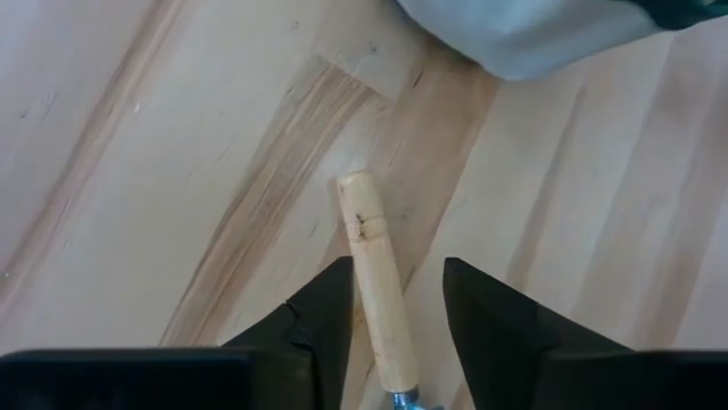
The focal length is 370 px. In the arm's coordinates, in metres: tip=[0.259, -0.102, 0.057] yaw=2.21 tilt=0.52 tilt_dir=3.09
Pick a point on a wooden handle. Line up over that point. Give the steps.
Wooden handle: at (378, 277)
Spot straight below the gripper: (358, 259)
Offset right in the picture ≈ 0.009 m
Offset up in the picture ≈ -0.008 m
Picture right, in the arm's axes = (cos(yaw), sin(yaw)) = (cos(2.21), sin(2.21)) = (-0.597, 0.803)
Picture up, in the arm's axes = (-sin(yaw), cos(yaw)) = (-0.803, -0.597)
Move = offset right * picture right + offset up * picture up = 0.009 * (-0.597, 0.803) + (-0.008) * (-0.803, -0.597) = (0.001, 0.012) m
Goal = tip + move = (0.259, -0.102) + (0.001, 0.012) = (0.260, -0.090) m
Distance to move = sqrt(0.001^2 + 0.012^2) = 0.012 m
Lined up to begin with (within 0.02 m)? 0.012 < 0.02, so yes
